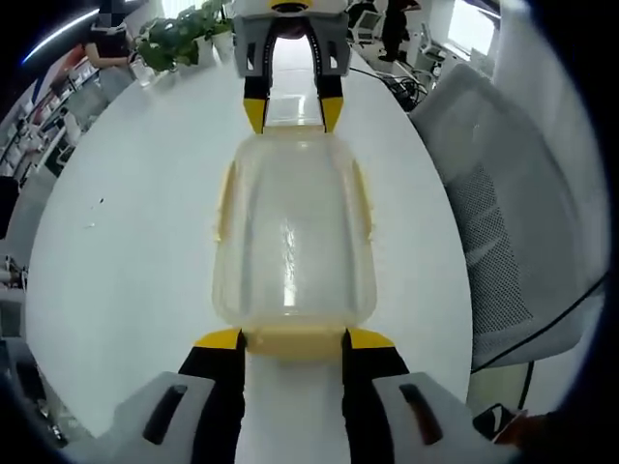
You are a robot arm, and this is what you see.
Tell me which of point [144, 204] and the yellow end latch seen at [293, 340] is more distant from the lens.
point [144, 204]
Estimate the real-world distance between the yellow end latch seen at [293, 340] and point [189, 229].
about 7 inches
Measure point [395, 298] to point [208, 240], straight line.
about 8 inches
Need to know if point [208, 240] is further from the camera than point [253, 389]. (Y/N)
Y
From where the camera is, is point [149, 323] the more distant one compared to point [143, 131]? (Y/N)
N
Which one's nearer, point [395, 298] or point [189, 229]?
point [395, 298]
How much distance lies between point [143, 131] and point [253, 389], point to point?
about 22 inches
